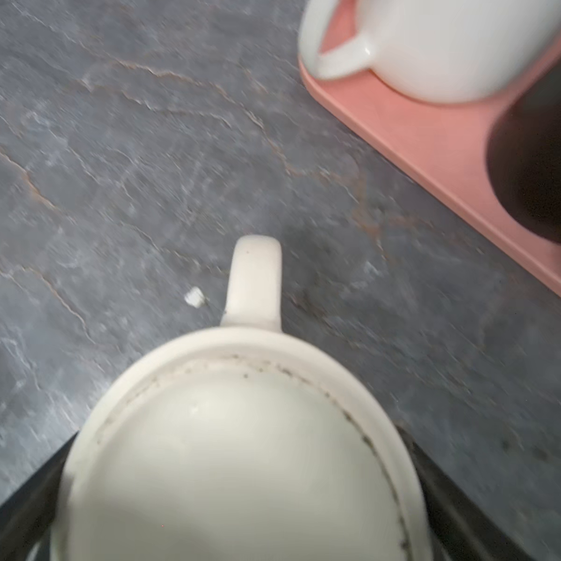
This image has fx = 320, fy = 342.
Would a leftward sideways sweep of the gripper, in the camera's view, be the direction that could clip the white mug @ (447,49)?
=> no
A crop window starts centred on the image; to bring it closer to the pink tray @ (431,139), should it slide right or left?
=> right
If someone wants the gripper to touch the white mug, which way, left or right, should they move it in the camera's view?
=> right
